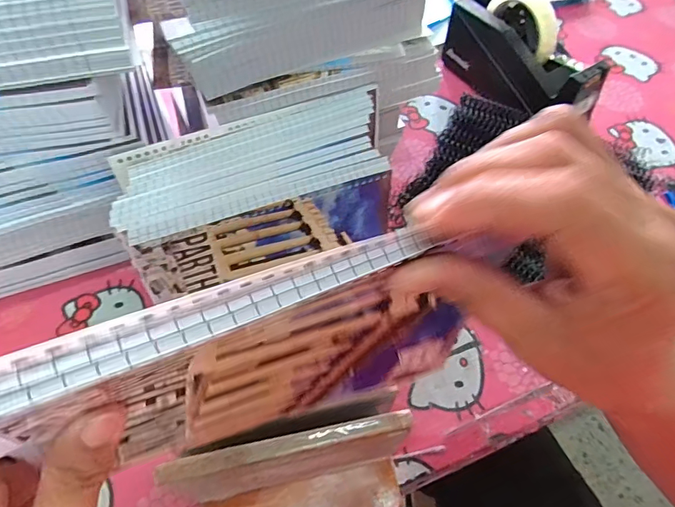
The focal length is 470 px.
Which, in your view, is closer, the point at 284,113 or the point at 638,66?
the point at 284,113

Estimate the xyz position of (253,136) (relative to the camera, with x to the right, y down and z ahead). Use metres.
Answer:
(-0.065, -0.093, 0.364)

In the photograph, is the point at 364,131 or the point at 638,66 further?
the point at 638,66

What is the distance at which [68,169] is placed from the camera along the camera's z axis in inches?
13.57

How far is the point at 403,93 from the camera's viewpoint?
1.381 ft

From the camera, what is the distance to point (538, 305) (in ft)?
0.475

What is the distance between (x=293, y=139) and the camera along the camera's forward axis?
0.365 metres

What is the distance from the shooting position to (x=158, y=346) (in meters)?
0.113

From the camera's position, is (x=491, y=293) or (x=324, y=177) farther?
(x=324, y=177)

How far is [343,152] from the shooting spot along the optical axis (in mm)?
368

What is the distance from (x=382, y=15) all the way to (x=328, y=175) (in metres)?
0.138

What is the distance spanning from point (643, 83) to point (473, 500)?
57.1 cm

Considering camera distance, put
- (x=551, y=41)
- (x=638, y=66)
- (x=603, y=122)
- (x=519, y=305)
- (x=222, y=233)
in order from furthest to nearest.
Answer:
(x=638, y=66)
(x=603, y=122)
(x=551, y=41)
(x=222, y=233)
(x=519, y=305)

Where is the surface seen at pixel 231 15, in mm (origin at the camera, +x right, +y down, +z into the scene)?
(-69, -156, 299)

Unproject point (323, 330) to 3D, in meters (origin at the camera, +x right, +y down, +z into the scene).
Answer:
(-0.006, 0.032, 0.203)

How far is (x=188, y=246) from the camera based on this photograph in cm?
34.0

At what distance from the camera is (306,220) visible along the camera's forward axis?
37.1 centimetres

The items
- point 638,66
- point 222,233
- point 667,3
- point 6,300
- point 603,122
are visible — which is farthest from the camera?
point 667,3

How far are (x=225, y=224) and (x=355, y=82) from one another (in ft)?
0.531

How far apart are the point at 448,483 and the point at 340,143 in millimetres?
371

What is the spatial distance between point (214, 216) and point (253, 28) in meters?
0.131

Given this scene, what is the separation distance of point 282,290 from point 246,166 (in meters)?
0.243

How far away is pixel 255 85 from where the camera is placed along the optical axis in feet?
1.171
